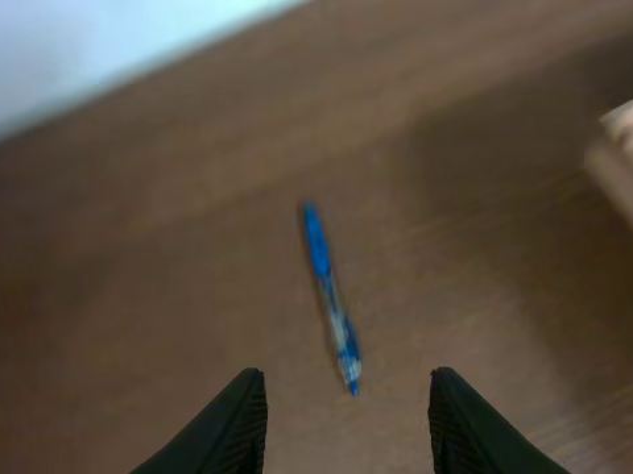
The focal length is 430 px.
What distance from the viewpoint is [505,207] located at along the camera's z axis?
29.1cm

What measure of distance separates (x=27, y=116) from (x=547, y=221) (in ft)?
1.453

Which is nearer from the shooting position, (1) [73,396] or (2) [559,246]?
(2) [559,246]

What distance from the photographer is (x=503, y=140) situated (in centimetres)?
30.0

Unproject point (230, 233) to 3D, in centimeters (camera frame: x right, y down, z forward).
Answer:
(-6.5, -0.3, 33.4)

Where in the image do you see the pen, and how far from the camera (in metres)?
[330, 296], 0.302 metres

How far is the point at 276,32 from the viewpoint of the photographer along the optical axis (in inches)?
14.24

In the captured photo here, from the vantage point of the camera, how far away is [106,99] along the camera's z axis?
385 mm

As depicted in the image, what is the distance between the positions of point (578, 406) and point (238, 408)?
272 millimetres

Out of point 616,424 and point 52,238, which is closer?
point 616,424

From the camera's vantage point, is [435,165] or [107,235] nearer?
[435,165]

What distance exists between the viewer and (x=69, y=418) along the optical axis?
1.099 ft

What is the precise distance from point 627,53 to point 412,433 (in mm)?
314

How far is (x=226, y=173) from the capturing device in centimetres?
34.5

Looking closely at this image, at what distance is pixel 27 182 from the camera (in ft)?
1.262

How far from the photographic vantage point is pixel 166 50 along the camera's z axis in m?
0.382

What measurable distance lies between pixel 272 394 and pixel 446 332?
5.10 inches

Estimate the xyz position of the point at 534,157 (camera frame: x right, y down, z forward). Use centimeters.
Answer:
(15.6, -5.7, 29.2)
